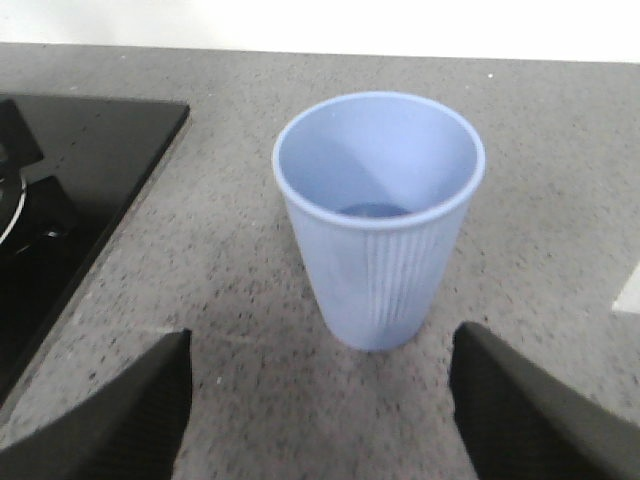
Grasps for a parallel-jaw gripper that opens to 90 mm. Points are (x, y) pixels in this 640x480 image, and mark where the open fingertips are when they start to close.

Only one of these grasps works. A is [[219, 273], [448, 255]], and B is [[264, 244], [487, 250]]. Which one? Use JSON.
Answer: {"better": "B", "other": "finger_hits_object"}

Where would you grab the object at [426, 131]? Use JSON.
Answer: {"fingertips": [[275, 193], [479, 190]]}

